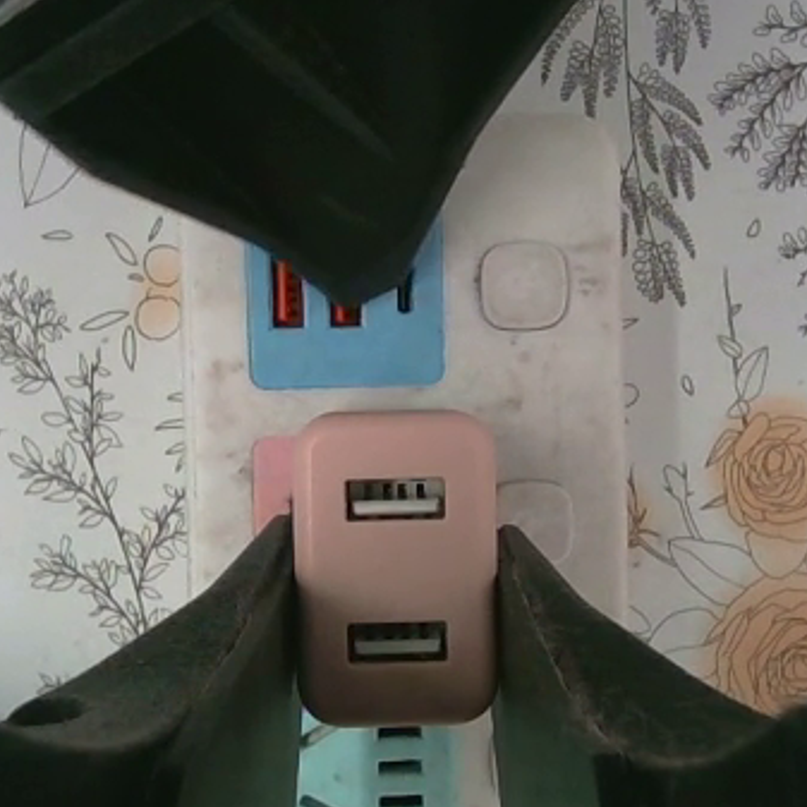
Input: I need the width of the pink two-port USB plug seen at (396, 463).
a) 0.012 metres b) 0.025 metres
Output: b) 0.025 metres
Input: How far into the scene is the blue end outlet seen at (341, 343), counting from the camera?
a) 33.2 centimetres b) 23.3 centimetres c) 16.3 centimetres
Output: c) 16.3 centimetres
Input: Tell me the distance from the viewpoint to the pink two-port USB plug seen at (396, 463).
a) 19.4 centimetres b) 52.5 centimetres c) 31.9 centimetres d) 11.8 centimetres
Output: d) 11.8 centimetres
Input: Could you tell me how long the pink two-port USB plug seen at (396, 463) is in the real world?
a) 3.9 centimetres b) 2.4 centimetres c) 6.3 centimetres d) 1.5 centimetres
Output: a) 3.9 centimetres
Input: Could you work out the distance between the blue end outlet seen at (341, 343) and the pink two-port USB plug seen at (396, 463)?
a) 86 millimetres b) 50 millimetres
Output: b) 50 millimetres
